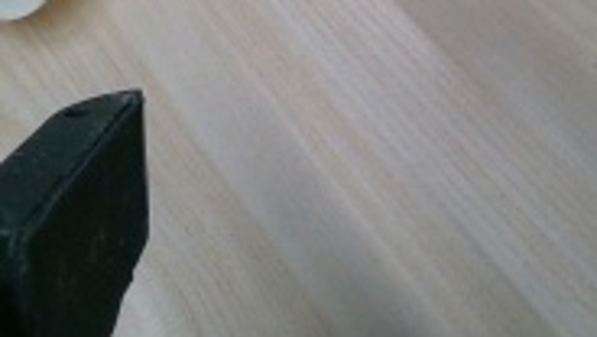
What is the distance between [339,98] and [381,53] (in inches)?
0.60

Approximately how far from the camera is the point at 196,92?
16.4cm

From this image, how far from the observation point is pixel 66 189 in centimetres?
7.3

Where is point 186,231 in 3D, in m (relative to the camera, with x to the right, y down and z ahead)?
(-0.023, 0.013, 0.151)

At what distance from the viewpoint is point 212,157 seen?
0.157m

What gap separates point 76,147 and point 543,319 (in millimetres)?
95

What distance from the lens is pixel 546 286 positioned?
13.7cm

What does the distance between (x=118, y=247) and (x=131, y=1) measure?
104mm

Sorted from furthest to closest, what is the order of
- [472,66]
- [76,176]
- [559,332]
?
[472,66], [559,332], [76,176]

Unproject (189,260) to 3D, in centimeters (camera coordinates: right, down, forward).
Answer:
(-2.2, 1.9, 14.9)

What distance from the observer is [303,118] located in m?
0.157

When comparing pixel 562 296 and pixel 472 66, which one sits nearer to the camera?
pixel 562 296

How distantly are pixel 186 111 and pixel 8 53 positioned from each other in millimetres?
51

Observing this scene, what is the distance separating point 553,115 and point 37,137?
0.357ft

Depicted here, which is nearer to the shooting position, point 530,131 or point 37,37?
point 530,131

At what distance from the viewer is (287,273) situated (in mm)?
145

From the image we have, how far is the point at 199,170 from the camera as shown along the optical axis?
156mm

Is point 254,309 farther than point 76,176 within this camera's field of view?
Yes

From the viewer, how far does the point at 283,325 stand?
141 mm

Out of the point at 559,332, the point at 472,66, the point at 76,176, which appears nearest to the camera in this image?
the point at 76,176

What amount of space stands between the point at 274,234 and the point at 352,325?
0.024m

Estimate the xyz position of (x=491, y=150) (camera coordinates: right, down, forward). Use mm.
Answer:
(41, -4, 149)

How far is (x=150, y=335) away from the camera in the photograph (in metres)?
0.144
